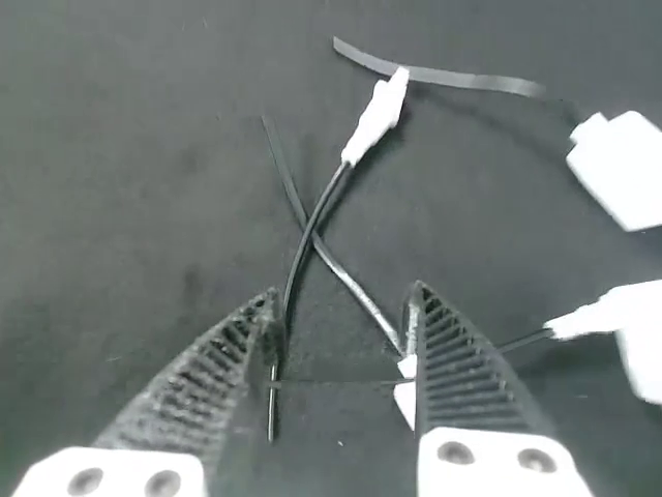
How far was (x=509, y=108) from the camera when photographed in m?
0.24

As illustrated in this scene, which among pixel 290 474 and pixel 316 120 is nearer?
pixel 290 474

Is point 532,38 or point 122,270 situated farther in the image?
point 532,38

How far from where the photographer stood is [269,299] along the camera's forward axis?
0.12m

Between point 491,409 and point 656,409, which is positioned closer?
point 491,409

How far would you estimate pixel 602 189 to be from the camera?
21.3cm

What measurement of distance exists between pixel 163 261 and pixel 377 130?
119 millimetres

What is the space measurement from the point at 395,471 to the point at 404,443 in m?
0.01

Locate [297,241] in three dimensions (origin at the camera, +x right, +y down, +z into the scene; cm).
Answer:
(-1.3, 0.0, 22.1)

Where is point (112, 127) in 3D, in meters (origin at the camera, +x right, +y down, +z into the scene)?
(-0.108, -0.058, 0.240)

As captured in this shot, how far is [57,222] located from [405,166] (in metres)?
0.17

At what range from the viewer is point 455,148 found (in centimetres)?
23.4

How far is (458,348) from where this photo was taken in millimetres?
103

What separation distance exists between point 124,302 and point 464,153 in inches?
6.94

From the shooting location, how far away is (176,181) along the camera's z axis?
0.23 meters

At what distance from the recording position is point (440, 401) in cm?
9.0

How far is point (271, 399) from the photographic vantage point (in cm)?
20.0
